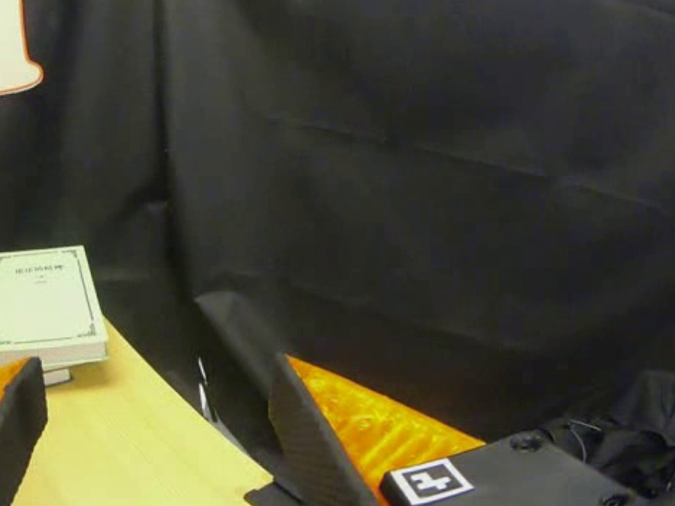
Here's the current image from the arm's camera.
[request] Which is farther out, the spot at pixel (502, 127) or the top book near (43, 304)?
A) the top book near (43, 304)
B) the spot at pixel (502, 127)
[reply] B)
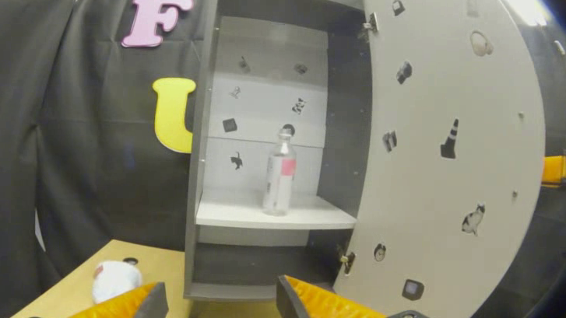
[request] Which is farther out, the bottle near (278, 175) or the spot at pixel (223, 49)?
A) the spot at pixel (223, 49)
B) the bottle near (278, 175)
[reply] A)
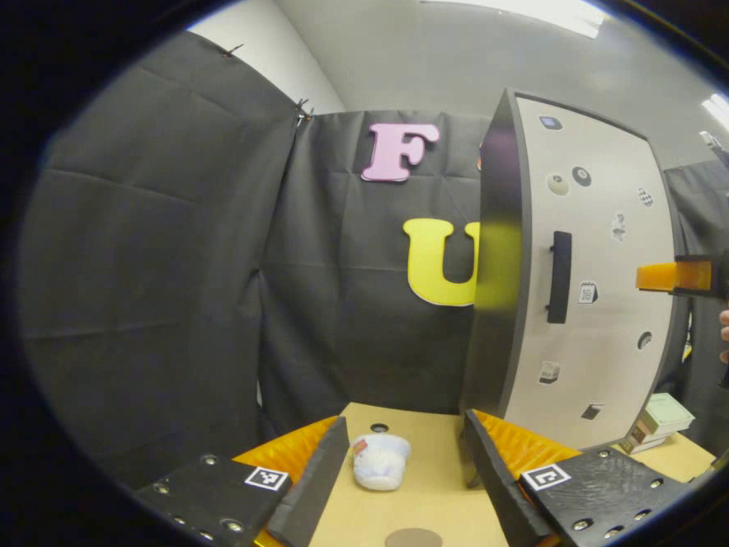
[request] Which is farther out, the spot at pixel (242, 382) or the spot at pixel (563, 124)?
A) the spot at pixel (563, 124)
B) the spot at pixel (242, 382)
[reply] B)
